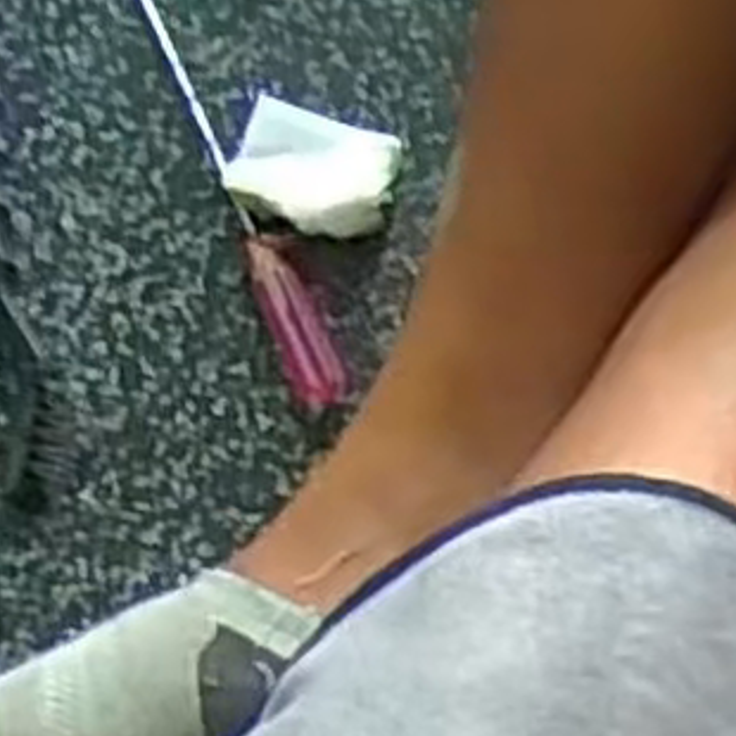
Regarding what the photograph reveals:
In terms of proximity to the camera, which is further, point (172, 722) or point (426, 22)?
point (426, 22)

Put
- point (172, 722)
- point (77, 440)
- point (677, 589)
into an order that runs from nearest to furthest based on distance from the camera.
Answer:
point (677, 589), point (172, 722), point (77, 440)

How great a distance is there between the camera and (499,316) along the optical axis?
0.46 meters

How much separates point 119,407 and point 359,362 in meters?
0.08

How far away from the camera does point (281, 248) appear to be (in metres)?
0.56

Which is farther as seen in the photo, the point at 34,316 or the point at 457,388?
the point at 34,316

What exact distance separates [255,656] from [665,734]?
15.8cm

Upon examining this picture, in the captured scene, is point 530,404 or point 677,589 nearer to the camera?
point 677,589

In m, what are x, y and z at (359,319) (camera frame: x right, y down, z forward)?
(-0.003, -0.016, 0.553)

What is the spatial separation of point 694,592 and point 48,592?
0.25 meters

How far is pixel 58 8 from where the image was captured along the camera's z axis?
59.2 cm

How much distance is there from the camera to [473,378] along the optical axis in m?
0.47

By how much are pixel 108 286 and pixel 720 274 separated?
214 mm

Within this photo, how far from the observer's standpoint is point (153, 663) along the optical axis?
1.527ft

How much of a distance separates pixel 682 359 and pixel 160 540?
0.19 meters

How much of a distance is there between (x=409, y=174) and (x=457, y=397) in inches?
4.72

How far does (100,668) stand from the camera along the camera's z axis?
18.36 inches

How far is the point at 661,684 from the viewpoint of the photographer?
1.114 ft

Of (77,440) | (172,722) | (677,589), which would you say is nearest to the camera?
(677,589)

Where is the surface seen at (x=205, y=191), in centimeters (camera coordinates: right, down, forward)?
(-5.4, -5.9, 56.8)

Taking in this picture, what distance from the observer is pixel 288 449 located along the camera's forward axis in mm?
546

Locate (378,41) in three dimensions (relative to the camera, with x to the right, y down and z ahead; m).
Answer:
(0.004, -0.112, 0.577)

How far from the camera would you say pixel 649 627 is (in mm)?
347
